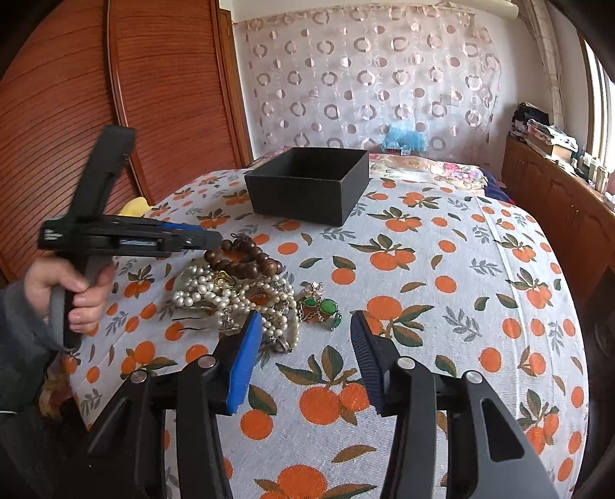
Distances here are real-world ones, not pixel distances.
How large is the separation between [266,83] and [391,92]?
1.150 metres

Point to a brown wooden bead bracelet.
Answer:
(245, 260)

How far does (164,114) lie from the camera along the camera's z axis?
2.556ft

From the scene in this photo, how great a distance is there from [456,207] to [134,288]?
429mm

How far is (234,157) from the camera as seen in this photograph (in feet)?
4.392

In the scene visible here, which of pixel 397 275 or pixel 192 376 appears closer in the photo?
pixel 192 376

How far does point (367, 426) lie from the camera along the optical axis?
111 mm

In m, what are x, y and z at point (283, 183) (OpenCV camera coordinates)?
(-0.026, -0.086, 0.259)

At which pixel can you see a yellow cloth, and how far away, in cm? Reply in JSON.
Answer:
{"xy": [134, 207], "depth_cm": 58.7}

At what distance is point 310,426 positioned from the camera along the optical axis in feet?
0.379

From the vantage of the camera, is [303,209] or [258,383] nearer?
[258,383]

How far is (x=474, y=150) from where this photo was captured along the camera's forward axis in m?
1.492

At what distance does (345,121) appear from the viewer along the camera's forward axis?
6.005 ft

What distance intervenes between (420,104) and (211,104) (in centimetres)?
161.7

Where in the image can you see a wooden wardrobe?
(95, 95)

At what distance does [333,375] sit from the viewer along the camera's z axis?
0.141m

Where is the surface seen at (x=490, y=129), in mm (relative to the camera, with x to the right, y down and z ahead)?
(1560, -1093, 1314)

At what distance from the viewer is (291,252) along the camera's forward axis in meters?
0.242

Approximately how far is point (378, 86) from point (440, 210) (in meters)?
1.916

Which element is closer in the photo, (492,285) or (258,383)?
(258,383)

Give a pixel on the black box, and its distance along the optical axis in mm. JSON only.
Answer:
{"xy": [307, 184], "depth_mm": 245}

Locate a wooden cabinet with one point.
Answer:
(557, 200)
